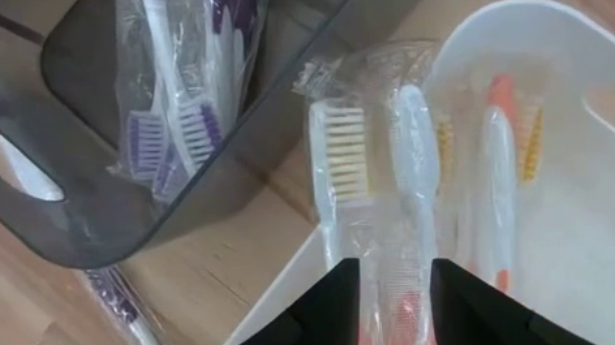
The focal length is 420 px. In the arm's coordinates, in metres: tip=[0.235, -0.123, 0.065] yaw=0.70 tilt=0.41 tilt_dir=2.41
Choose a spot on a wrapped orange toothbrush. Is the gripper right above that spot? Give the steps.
Wrapped orange toothbrush: pixel (403, 255)
Going straight down, the gripper lands at: (395, 268)
Gap right in the image ≈ 0.002 m
Gap up in the image ≈ 0.004 m
Image right, in the arm's axes = (cos(yaw), sin(yaw)) = (cos(0.70), sin(0.70)) = (0.765, 0.644)
Image up, in the arm's axes = (-sin(yaw), cos(yaw)) = (-0.644, 0.765)
Move = gap right · image right + gap up · image up = 0.002 · (0.765, 0.644) + 0.004 · (-0.644, 0.765) = (-0.001, 0.004) m
New position = tip + move = (0.235, -0.123) + (-0.001, 0.004) = (0.234, -0.119) m
Distance to move = √((-0.001)² + 0.004²) = 0.004 m
Lined up (within 0.02 m)? 0.004 < 0.02, so yes
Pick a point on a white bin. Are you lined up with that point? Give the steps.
White bin: pixel (590, 190)
Going straight down, the gripper lands at: (395, 268)
Gap right in the image ≈ 0.087 m
Gap up in the image ≈ 0.027 m
Image right, in the arm's axes = (cos(yaw), sin(yaw)) = (cos(0.70), sin(0.70)) = (0.765, 0.644)
Image up, in the arm's axes = (-sin(yaw), cos(yaw)) = (-0.644, 0.765)
Move = gap right · image right + gap up · image up = 0.087 · (0.765, 0.644) + 0.027 · (-0.644, 0.765) = (0.049, 0.077) m
New position = tip + move = (0.235, -0.123) + (0.049, 0.077) = (0.284, -0.046) m
Distance to move = √(0.049² + 0.077²) = 0.091 m
Lined up (within 0.02 m)? 0.091 ≥ 0.02, so no
